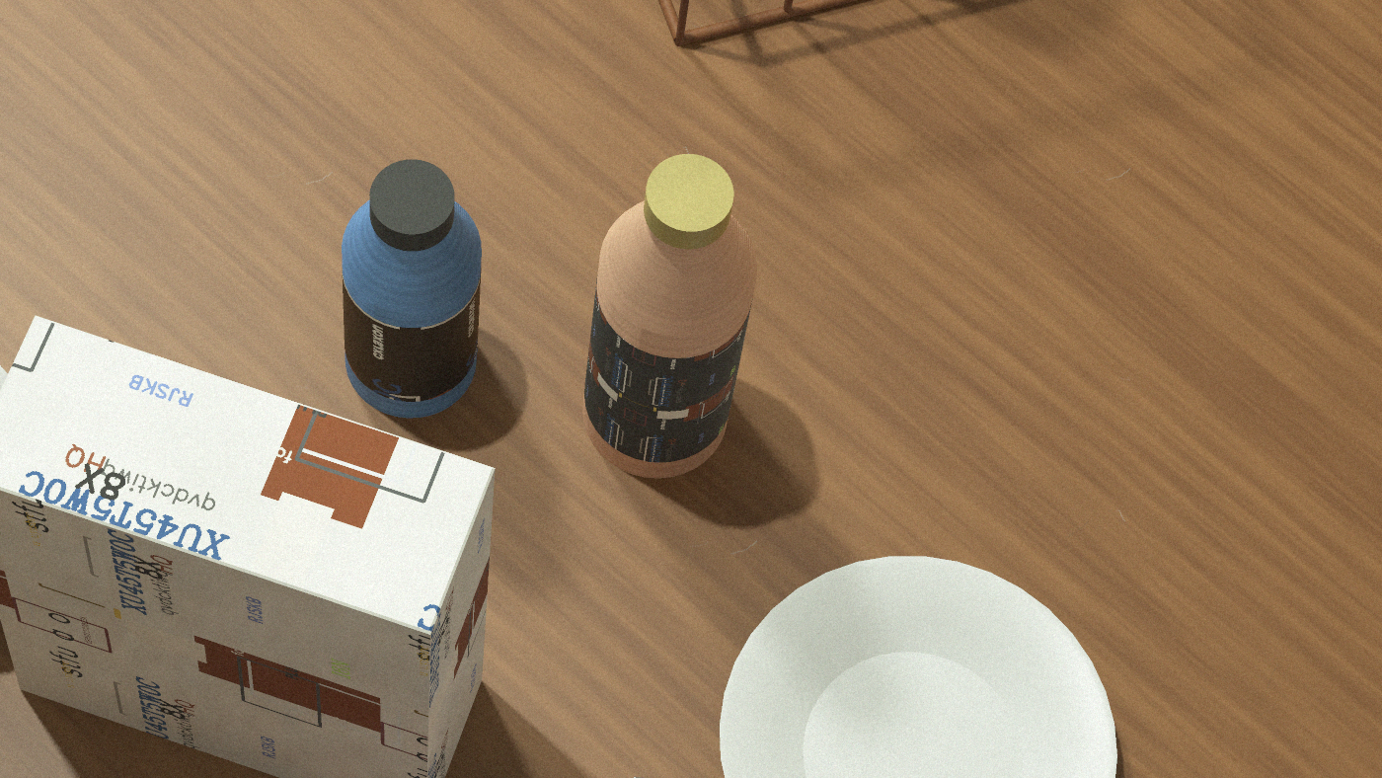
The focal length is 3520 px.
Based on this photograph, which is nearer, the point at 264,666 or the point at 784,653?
the point at 264,666

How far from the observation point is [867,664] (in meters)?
1.316

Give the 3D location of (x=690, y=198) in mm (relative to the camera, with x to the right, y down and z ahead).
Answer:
(0, -65, 1195)

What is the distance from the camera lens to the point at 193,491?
1.117 m

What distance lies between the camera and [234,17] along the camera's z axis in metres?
1.418

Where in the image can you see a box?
[237, 565]

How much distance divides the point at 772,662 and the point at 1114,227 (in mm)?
241

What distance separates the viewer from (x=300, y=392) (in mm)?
1350

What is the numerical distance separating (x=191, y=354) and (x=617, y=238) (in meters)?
0.209

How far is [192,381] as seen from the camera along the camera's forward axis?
1134mm

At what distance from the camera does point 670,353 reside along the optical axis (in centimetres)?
124.7

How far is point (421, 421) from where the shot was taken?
134.9 cm

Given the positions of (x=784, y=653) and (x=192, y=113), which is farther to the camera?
(x=192, y=113)

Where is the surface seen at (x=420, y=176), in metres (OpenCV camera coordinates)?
(-0.096, -0.075, 1.244)

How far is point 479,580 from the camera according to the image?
118.9cm

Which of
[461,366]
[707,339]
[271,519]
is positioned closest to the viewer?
[271,519]

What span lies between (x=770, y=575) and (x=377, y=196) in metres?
0.218

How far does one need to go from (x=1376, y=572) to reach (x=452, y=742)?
1.190 feet
